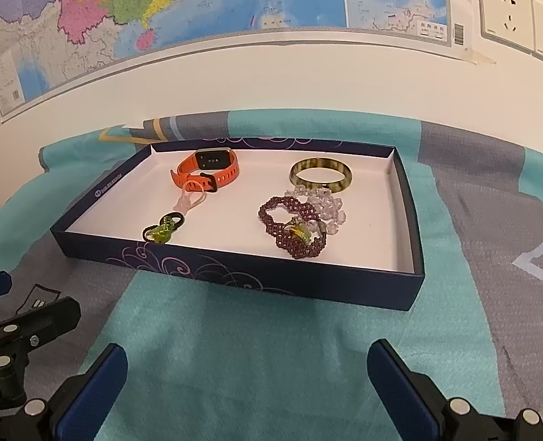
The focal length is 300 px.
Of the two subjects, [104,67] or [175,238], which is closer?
[175,238]

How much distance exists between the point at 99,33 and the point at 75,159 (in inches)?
9.70

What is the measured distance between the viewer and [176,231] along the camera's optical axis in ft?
0.797

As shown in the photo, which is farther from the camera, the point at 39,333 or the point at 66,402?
the point at 39,333

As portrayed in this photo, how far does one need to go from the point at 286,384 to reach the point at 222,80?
1.239 ft

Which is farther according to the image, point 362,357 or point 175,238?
point 175,238

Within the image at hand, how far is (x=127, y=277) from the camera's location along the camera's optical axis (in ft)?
0.670

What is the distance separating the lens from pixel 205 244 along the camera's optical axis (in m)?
0.227

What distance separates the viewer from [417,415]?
0.061 meters

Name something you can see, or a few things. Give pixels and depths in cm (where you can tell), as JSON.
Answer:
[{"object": "bedspread", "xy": [244, 412], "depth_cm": 12.1}, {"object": "box lid", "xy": [413, 239], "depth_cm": 18.3}, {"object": "purple beaded bracelet", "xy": [292, 227]}, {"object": "orange watch", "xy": [208, 169]}]

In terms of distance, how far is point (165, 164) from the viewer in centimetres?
36.3

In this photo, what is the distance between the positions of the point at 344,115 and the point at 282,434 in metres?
0.352

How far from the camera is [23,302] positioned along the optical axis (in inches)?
7.25

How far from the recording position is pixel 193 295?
7.32 inches

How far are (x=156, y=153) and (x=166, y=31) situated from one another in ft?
0.614

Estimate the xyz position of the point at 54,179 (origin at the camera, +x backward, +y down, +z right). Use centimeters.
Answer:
(-41.6, -8.8, -37.7)

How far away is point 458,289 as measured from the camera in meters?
0.172

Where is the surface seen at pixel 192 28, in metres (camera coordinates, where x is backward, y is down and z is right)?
(-0.337, -0.271, -0.100)
